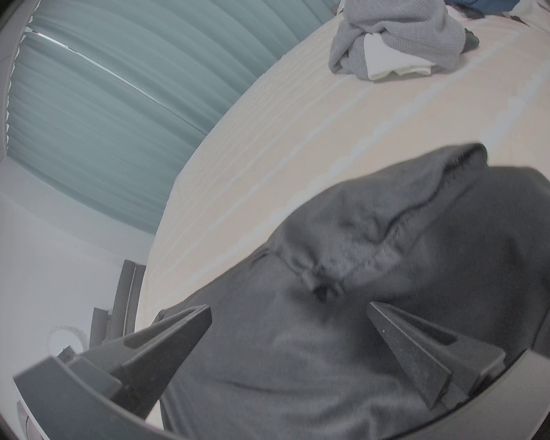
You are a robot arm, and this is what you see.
* **nearer the camera, pixel x=181, y=154 or pixel x=142, y=295:** Pixel x=142, y=295.
* **camera-to-pixel x=182, y=333 distance:** 6.5 cm.
* **far object pixel x=355, y=259 vs pixel x=212, y=149:** Pixel x=212, y=149.
